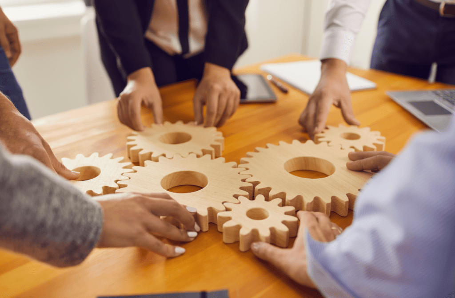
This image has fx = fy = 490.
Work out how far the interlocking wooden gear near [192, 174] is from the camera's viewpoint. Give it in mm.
~852 millimetres.
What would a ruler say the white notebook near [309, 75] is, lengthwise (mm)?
~300 millimetres.
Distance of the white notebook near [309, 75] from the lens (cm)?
~126.4 centimetres.
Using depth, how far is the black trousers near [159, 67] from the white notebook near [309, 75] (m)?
~0.385 metres.
